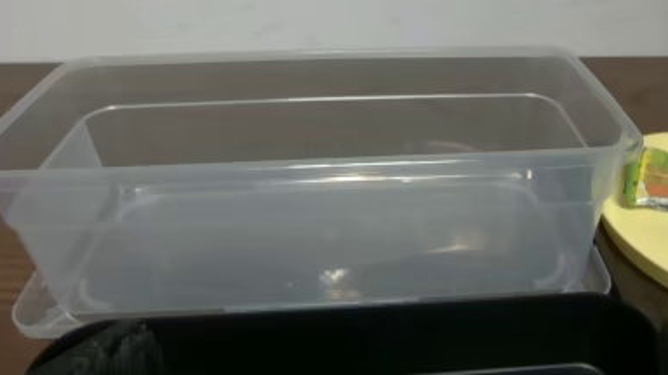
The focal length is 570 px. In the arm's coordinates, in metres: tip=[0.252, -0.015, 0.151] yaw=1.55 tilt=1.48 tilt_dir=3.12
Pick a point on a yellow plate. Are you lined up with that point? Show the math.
Yellow plate: at (653, 233)
Going straight down, the gripper lands: below the picture
Offset right in the picture ≈ 0.165 m
Offset up in the picture ≈ 0.215 m
Picture right, in the arm's axes = (cos(yaw), sin(yaw)) = (cos(1.55), sin(1.55)) = (0.021, 1.000)
Picture up, in the arm's axes = (-sin(yaw), cos(yaw)) = (-1.000, 0.021)
Move = offset right · picture right + offset up · picture up = 0.165 · (0.021, 1.000) + 0.215 · (-1.000, 0.021) = (-0.212, 0.170) m
Target = tip + move = (0.252, -0.015) + (-0.212, 0.170) = (0.040, 0.155) m
Distance to move = √((-0.212)² + 0.170²) = 0.272 m
Lined up (within 0.02 m)? 0.272 ≥ 0.02, so no
